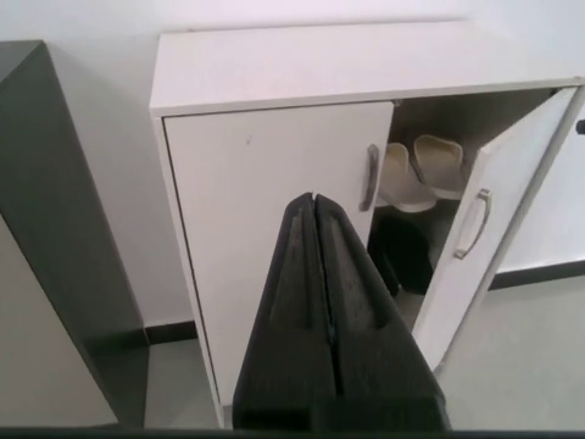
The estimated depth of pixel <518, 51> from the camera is 53.3 cm.
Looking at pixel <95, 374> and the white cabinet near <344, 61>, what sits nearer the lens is the white cabinet near <344, 61>.
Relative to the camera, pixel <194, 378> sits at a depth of 96.0 cm.
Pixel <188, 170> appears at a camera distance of 40.8 cm.
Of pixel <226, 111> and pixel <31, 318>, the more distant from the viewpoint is pixel <31, 318>.
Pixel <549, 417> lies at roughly 92.9 cm from the camera.
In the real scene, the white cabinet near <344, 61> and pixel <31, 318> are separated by 50.7 cm, point to point.
